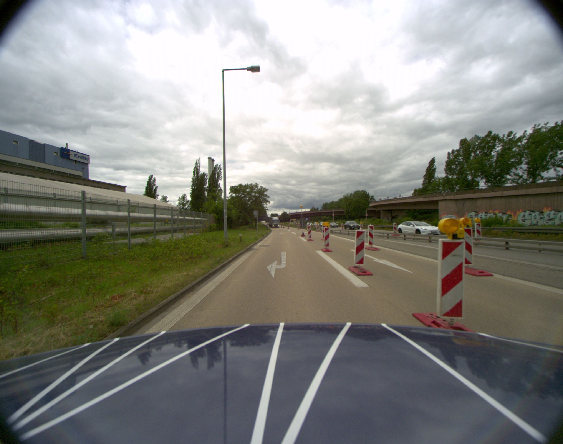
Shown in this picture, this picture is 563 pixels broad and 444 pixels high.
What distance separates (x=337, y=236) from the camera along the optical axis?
2142 cm

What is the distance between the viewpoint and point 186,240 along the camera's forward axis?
13718mm

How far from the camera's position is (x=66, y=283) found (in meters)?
4.94

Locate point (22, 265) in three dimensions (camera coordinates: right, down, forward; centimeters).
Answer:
(-716, 115, 544)

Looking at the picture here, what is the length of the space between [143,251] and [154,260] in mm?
2764

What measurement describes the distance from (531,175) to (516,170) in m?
4.21

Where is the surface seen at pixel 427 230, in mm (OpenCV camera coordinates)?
(13824, 573, 18885)

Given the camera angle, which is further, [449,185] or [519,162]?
[449,185]

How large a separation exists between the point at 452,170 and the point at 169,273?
66173 millimetres

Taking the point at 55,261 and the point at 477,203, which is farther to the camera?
the point at 477,203

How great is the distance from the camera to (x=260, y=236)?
2182 centimetres

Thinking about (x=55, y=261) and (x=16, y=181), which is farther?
(x=16, y=181)

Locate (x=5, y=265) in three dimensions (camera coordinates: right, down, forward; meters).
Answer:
(-7.41, 1.11, 5.28)

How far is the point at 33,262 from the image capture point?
6.76 metres

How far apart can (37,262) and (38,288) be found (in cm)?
355

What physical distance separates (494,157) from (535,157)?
32.1 ft

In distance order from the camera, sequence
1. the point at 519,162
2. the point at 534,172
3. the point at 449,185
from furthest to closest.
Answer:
the point at 449,185, the point at 519,162, the point at 534,172

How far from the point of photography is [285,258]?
9.31 meters

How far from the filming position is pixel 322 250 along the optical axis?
1086 centimetres

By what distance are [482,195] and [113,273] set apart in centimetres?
4056

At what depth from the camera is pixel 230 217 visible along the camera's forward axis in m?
34.3

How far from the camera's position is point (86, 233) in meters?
7.39

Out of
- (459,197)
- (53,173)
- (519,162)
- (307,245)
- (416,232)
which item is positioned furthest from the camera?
(53,173)
